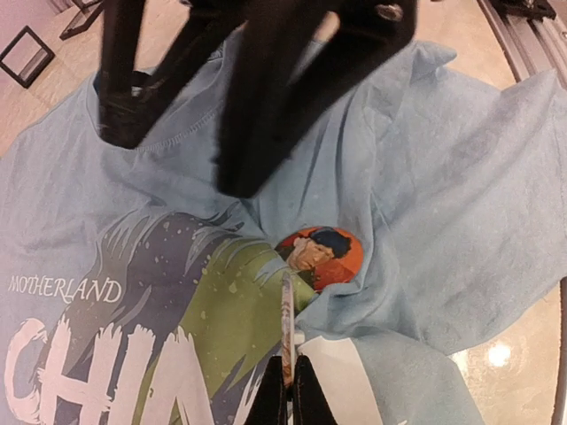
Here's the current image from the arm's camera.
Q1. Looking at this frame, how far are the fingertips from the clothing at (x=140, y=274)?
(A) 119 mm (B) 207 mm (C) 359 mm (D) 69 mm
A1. (A) 119 mm

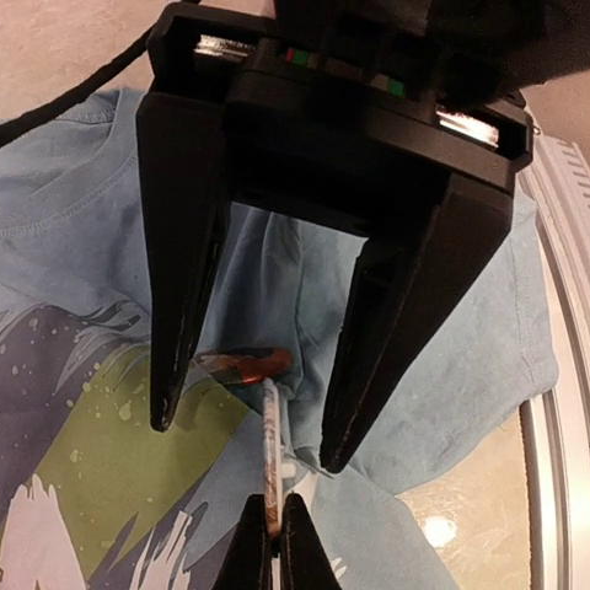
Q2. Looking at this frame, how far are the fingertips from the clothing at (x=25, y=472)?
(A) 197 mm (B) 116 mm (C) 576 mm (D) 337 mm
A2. (B) 116 mm

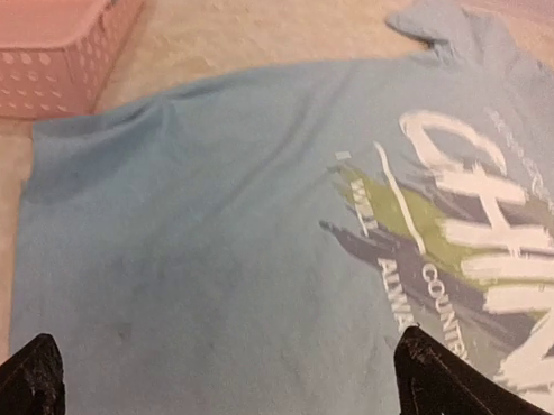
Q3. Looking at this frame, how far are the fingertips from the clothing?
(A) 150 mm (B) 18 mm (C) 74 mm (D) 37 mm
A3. (A) 150 mm

